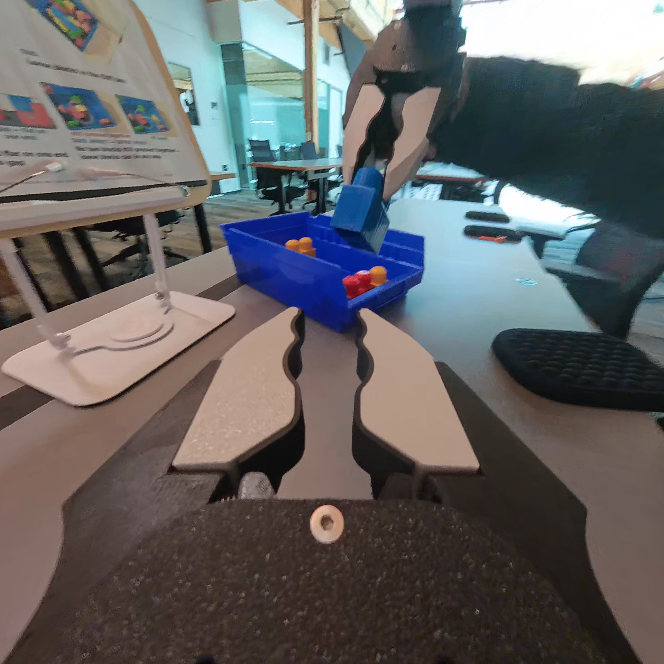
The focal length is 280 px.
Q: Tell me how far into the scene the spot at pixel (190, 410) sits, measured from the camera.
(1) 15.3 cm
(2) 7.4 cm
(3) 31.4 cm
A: 2
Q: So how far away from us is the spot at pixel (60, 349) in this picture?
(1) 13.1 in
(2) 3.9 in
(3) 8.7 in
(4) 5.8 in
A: 1
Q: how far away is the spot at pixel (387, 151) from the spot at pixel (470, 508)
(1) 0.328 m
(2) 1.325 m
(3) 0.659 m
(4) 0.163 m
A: 1
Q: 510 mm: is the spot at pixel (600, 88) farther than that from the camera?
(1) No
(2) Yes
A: 1
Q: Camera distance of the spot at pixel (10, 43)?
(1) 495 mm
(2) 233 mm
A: 2
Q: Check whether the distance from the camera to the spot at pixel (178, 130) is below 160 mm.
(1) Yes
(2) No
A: 2
